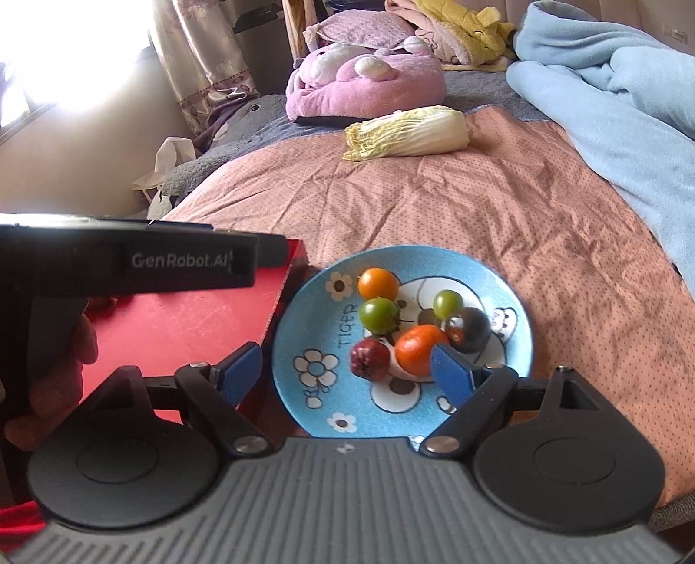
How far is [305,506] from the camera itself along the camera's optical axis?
41mm

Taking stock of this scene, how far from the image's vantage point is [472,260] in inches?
11.19

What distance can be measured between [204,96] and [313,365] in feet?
5.471

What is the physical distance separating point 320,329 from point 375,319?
55 mm

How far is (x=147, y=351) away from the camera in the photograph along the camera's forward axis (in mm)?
306

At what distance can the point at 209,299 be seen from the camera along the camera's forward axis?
13.84 inches

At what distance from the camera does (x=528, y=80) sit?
53.3cm

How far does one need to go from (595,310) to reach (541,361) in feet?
0.250

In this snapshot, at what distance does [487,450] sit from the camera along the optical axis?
2.06 inches

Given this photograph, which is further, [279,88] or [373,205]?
[279,88]

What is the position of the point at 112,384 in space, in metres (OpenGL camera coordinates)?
(-0.066, -0.032, -0.070)

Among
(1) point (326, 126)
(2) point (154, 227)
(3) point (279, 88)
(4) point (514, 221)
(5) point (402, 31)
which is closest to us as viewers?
(2) point (154, 227)

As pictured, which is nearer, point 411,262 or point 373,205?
point 411,262

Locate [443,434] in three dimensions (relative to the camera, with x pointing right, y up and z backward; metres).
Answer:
(0.020, -0.034, -0.061)

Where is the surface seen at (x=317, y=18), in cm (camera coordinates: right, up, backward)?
(-14.0, 118.4, -117.3)

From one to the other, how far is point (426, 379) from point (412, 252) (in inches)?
5.01

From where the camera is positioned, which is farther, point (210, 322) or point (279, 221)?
point (279, 221)

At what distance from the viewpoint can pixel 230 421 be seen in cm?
6.3

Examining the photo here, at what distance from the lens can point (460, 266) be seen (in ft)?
0.958

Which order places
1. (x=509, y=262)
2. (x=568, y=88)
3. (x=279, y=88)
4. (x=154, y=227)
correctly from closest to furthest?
(x=154, y=227), (x=509, y=262), (x=568, y=88), (x=279, y=88)

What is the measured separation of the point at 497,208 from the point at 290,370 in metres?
0.295

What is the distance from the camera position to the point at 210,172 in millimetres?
935

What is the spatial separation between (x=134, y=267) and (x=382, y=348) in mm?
192
